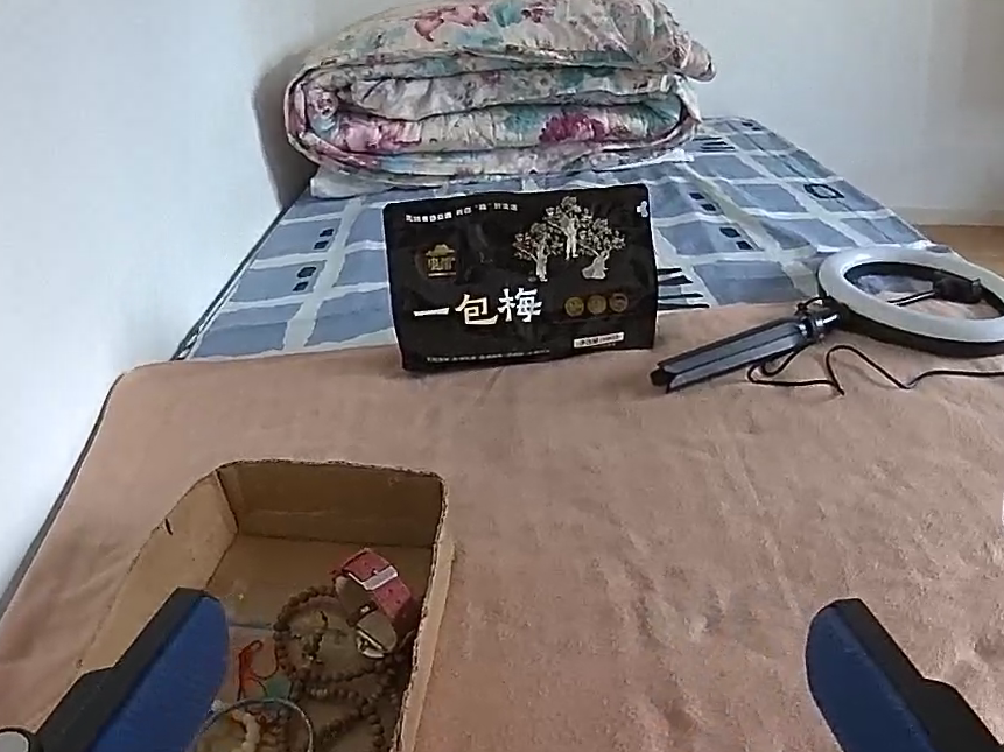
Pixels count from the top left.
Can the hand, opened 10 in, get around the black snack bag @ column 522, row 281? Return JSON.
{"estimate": true}
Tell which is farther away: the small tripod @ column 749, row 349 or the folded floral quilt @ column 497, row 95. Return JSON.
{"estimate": "folded floral quilt"}
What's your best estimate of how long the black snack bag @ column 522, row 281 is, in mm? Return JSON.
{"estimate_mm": 238}
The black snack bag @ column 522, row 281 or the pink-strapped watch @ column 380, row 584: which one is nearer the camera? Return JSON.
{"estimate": "pink-strapped watch"}
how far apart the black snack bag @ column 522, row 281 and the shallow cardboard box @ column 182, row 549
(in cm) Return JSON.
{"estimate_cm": 36.4}
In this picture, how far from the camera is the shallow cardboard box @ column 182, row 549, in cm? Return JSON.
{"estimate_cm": 41.5}
